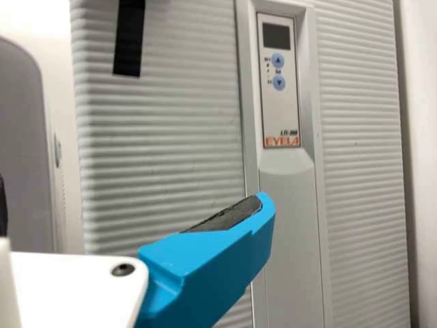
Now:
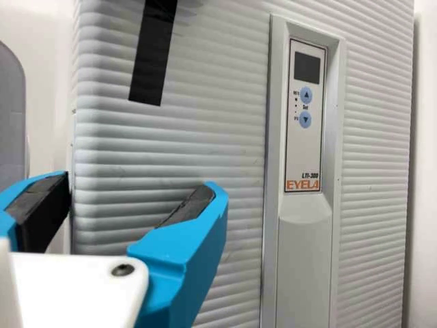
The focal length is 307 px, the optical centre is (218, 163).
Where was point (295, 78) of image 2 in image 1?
[265, 46]
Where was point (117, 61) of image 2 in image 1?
[103, 45]
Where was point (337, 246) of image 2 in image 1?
[323, 196]
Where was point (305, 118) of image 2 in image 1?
[279, 81]
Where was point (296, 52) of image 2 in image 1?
[264, 23]
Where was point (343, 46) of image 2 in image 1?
[311, 13]
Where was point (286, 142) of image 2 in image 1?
[261, 103]
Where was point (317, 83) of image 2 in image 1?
[289, 48]
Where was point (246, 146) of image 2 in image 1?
[221, 108]
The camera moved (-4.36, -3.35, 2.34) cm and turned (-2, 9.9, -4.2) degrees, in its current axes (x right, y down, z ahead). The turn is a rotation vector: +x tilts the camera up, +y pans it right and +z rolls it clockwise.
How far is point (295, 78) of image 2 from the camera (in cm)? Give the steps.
Same point in image 1: (265, 46)
Lens distortion: small
Without the rotation = (265, 46) rotated by (2, -9.9, 4.2) degrees = (221, 37)
Parallax in x = 221 - 295 = -74 px
Pixels from centre = 221 - 218 = 3 px
Depth = (focal length * move right - pixels from centre * move ahead) / parallax = (307 * (-4.36) - 3 * 2.34) / (-74) = (-1338.52 - 7.02) / (-74) = -1345.54 / (-74) = 18.2 cm
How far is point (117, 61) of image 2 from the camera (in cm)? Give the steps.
Same point in image 1: (103, 45)
Lens distortion: small
Without the rotation = (103, 45) rotated by (2, -9.9, 4.2) degrees = (46, 11)
Parallax in x = 46 - 117 = -71 px
Pixels from centre = 46 - 218 = -172 px
Depth = (focal length * move right - pixels from centre * move ahead) / parallax = (307 * (-4.36) - (-172) * 2.34) / (-71) = (-1338.52 - (-402.48)) / (-71) = -936.04 / (-71) = 13.2 cm
